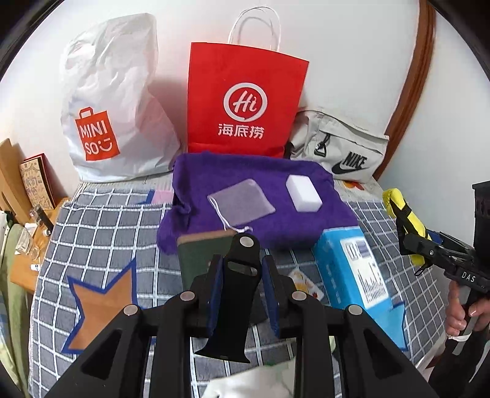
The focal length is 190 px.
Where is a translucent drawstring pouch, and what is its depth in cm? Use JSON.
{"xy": [240, 205], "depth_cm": 33.9}
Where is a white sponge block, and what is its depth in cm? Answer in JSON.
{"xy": [303, 193], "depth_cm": 35.9}
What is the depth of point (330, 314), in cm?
6.4
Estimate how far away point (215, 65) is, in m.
0.259
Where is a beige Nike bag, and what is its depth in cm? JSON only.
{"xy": [340, 147], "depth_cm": 41.2}
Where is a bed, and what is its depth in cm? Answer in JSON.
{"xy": [101, 233], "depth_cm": 25.6}
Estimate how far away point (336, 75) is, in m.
0.379
